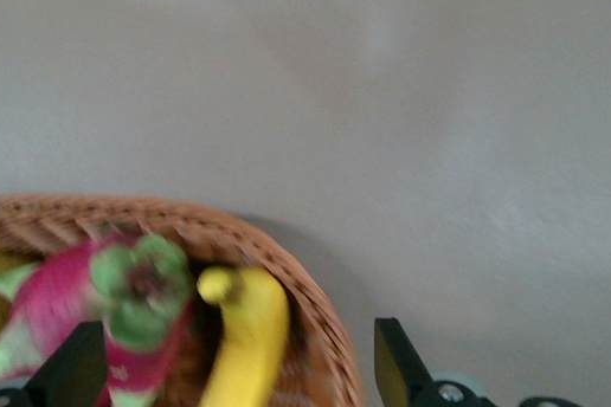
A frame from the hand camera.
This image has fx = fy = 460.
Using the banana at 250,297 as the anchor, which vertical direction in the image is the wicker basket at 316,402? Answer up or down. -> down
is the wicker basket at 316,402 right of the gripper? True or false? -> true
